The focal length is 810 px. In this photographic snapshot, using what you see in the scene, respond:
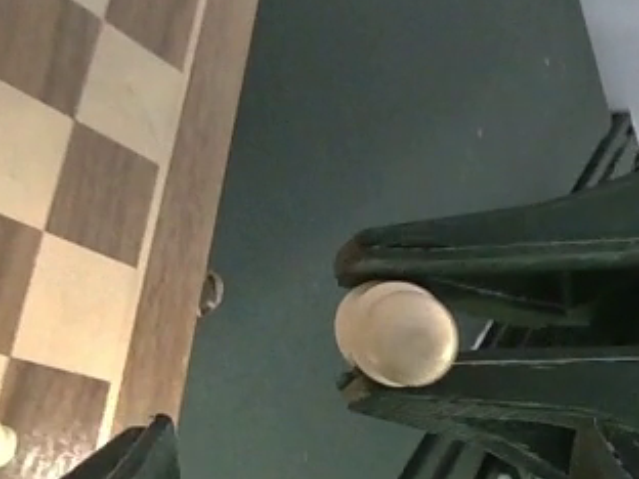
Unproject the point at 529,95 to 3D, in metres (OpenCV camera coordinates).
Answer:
(0.142, -0.098, 0.530)

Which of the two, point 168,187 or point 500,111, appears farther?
point 500,111

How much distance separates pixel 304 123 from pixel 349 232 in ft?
0.17

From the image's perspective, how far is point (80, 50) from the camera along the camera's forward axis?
8.34 inches

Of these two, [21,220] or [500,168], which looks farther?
[500,168]

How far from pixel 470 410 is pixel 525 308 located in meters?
0.04

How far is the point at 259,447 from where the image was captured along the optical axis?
290 millimetres

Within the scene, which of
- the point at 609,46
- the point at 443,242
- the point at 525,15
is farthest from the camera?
the point at 609,46

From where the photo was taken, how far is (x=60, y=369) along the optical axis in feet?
0.66

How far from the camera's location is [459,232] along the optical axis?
0.434 feet

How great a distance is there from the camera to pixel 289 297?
0.31 meters

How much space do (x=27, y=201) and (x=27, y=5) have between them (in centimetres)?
4.9

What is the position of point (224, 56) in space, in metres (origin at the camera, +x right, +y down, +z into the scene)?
(-0.030, -0.059, 0.256)

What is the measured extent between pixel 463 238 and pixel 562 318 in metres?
0.05

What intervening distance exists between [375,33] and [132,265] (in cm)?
20.4

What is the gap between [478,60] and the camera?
0.47 m

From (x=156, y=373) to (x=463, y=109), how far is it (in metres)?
0.28

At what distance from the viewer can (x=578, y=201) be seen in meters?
0.13

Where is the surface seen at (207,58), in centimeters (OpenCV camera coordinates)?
(-3.4, -5.7, 25.0)

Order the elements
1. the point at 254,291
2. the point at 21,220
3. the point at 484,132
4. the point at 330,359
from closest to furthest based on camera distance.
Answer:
1. the point at 21,220
2. the point at 254,291
3. the point at 330,359
4. the point at 484,132

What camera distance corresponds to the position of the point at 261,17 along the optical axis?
31.1 centimetres

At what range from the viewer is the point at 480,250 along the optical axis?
5.17 inches

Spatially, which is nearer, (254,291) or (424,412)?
(424,412)
